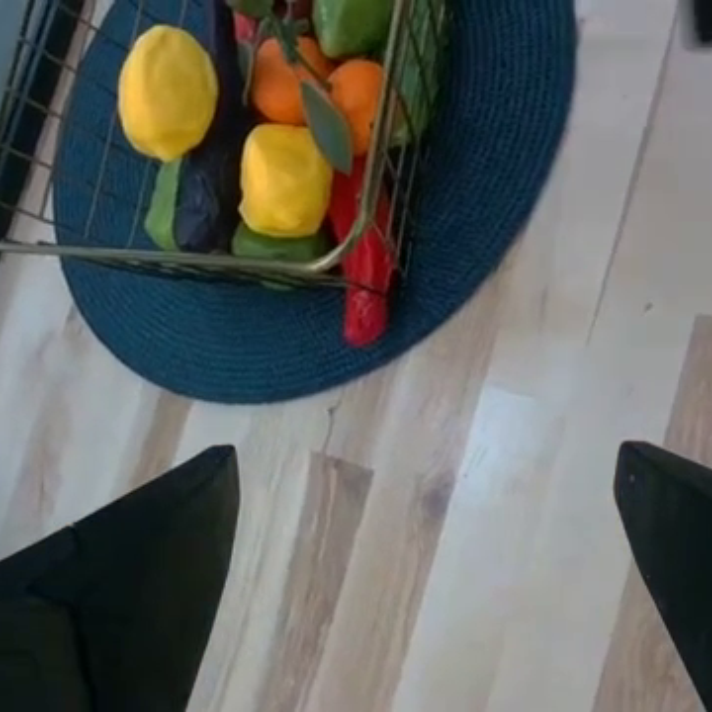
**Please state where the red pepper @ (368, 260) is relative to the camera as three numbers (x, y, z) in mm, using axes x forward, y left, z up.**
(328, 0, 53)

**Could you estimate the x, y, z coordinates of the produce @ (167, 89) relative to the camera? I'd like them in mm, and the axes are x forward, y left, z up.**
(322, 102, 138)

